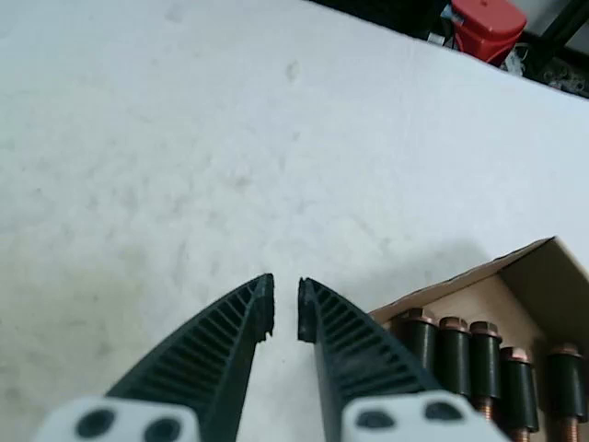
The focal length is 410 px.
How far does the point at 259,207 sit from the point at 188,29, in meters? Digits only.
0.187
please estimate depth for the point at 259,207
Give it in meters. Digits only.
0.272
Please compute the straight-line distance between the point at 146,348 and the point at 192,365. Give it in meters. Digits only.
0.133
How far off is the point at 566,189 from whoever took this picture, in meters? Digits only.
0.373
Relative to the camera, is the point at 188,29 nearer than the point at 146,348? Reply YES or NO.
NO
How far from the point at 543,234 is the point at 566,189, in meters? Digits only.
0.070
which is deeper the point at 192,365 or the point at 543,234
point at 543,234
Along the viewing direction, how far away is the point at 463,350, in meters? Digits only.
0.236
